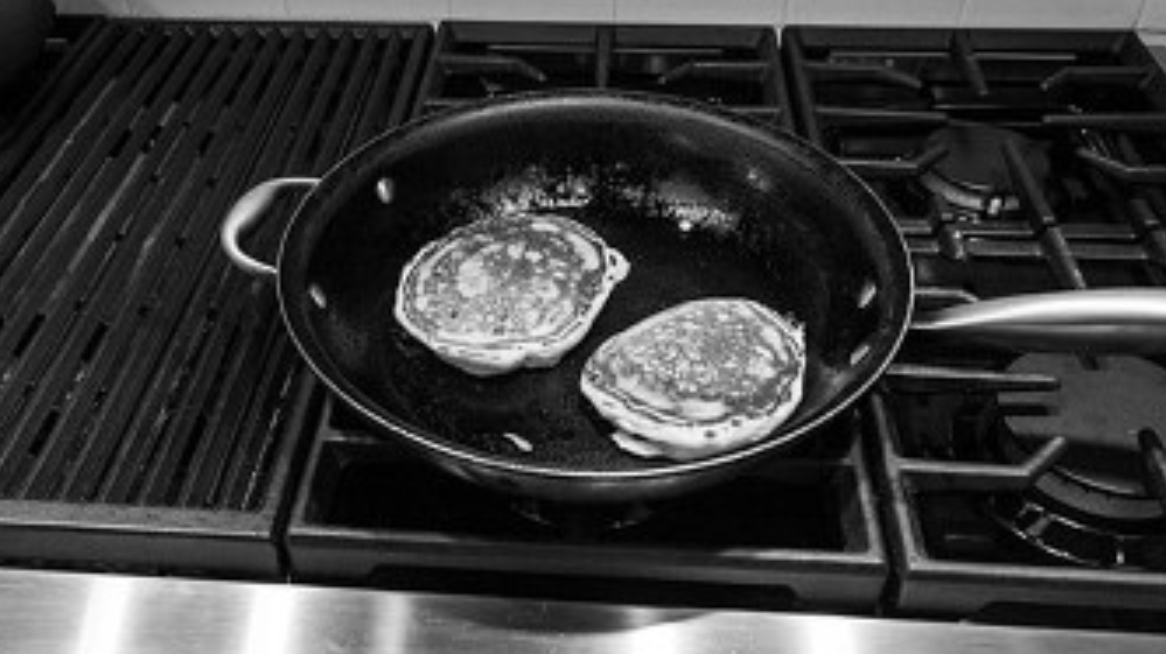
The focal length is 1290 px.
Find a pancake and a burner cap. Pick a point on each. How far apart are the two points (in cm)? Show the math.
Pancake: pixel (509, 292), depth ≈ 68.8 cm
Burner cap: pixel (1115, 417), depth ≈ 64.2 cm
Offset in the image plane ≈ 30.8 cm
Depth offset = 68.8 − 64.2 = 4.6 cm
Distance = √(offset in the image plane² + depth offset²) = √(30.8² + 4.6²) = 31.1 cm
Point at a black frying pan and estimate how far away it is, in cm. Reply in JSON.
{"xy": [642, 211], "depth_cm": 77.4}
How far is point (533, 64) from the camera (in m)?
0.936
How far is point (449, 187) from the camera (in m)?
0.772
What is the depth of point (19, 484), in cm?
61.5
